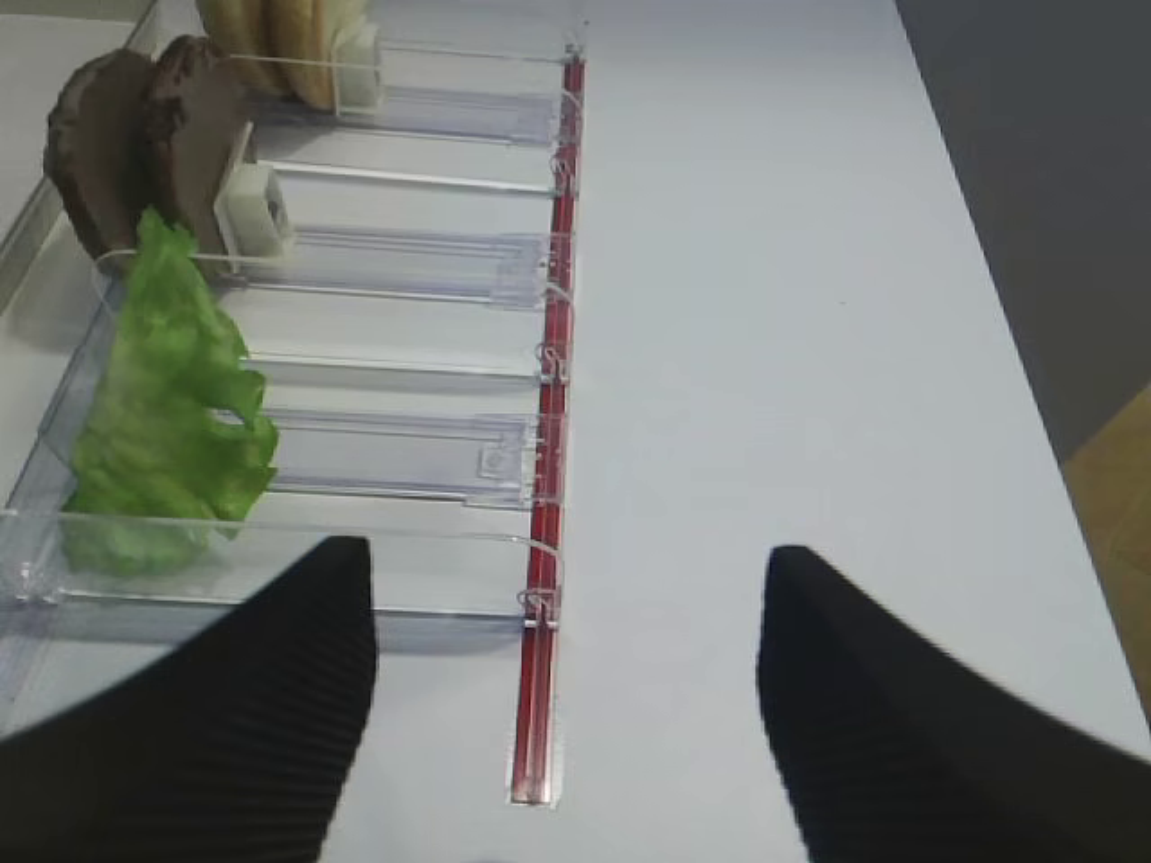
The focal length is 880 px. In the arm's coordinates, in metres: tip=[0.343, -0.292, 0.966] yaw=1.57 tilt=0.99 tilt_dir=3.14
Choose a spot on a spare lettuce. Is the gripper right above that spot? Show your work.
Spare lettuce: pixel (168, 414)
Where the gripper would land: (569, 822)
Error right in the picture ≈ -0.123 m
Error up in the picture ≈ 0.102 m
Picture right, in the arm's axes = (cos(yaw), sin(yaw)) = (cos(1.57), sin(1.57)) = (0.001, 1.000)
Picture up, in the arm's axes = (-sin(yaw), cos(yaw)) = (-1.000, 0.001)
Move = error right × picture right + error up × picture up = -0.123 × (0.001, 1.000) + 0.102 × (-1.000, 0.001) = (-0.102, -0.123) m
New position = tip + move = (0.343, -0.292) + (-0.102, -0.123) = (0.241, -0.415) m
Length of the move = √((-0.102)² + (-0.123)²) = 0.160 m
Lined up (within 0.02 m)? 0.160 ≥ 0.02, so no
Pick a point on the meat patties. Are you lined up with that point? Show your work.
Meat patties: pixel (153, 117)
Where the gripper would land: (569, 822)
Error right in the picture ≈ -0.147 m
Error up in the picture ≈ 0.210 m
Picture right, in the arm's axes = (cos(yaw), sin(yaw)) = (cos(1.57), sin(1.57)) = (0.001, 1.000)
Picture up, in the arm's axes = (-sin(yaw), cos(yaw)) = (-1.000, 0.001)
Move = error right × picture right + error up × picture up = -0.147 × (0.001, 1.000) + 0.210 × (-1.000, 0.001) = (-0.210, -0.147) m
New position = tip + move = (0.343, -0.292) + (-0.210, -0.147) = (0.133, -0.439) m
Length of the move = √((-0.210)² + (-0.147)²) = 0.256 m
Lined up (within 0.02 m)? 0.256 ≥ 0.02, so no
